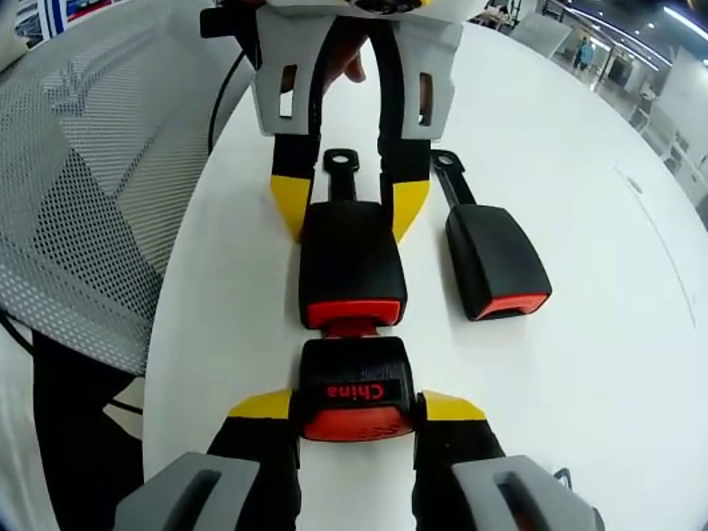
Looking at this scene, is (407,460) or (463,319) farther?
(463,319)

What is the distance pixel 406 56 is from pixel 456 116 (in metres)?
0.218

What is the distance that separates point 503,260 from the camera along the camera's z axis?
0.466 feet

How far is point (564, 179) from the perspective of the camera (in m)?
0.246

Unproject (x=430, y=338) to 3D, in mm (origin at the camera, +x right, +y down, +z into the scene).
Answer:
(42, 40, 149)

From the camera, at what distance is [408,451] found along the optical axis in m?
0.114

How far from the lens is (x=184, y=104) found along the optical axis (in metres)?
0.224

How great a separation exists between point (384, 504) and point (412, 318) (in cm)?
10.3

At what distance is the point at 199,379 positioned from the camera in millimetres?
124

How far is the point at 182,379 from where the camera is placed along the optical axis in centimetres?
12.3

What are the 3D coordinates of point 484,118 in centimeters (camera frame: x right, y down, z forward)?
(16.0, -18.1, 28.5)

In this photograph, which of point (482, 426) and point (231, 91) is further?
point (231, 91)

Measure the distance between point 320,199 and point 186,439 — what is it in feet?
0.574

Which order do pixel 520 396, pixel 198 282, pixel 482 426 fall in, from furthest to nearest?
pixel 198 282
pixel 520 396
pixel 482 426

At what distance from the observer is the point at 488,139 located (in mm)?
262

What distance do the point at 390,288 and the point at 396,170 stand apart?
0.061 meters

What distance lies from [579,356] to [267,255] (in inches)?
8.92

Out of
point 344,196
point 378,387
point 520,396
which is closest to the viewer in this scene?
point 378,387

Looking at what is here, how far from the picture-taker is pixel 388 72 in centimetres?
11.3

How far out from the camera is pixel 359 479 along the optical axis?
10.5 cm

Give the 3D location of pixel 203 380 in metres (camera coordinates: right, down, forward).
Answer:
(-0.079, 0.060, 0.124)

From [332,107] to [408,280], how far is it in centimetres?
22.0

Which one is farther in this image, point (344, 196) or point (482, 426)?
point (344, 196)
